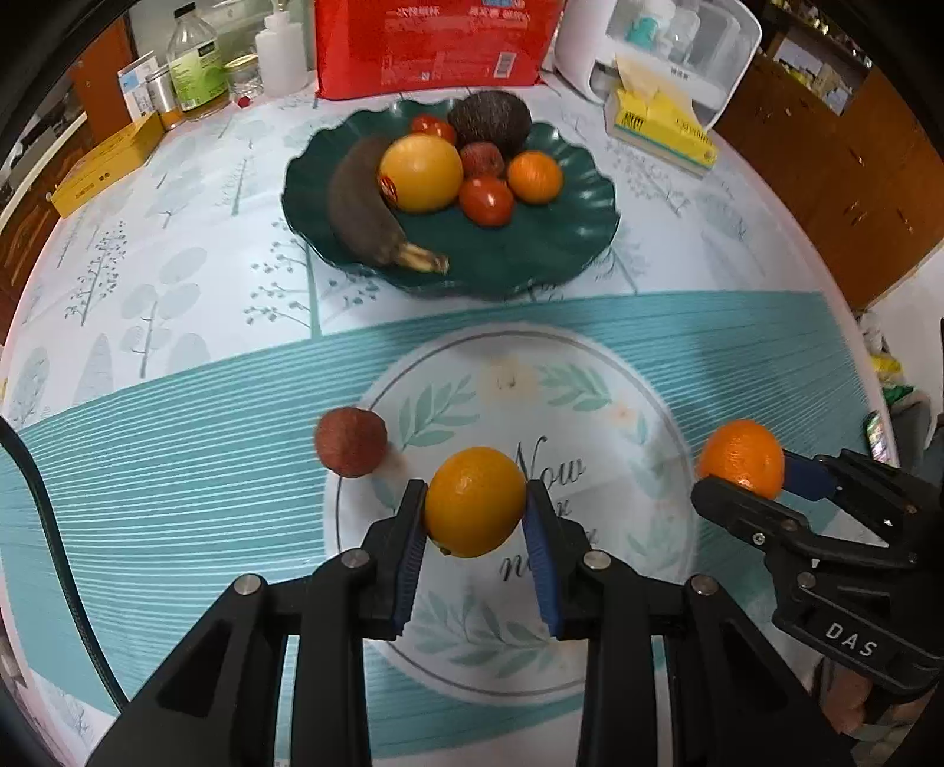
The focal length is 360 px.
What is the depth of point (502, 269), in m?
0.20
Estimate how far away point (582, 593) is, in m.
0.07
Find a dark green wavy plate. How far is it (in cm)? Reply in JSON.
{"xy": [531, 272], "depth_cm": 19.3}
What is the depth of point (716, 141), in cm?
40.7
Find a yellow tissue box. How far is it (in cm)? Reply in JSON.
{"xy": [660, 123], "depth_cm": 27.4}
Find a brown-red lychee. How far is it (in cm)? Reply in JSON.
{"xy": [350, 443], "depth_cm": 14.0}
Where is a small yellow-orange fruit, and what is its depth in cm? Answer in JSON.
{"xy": [472, 492], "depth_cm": 10.2}
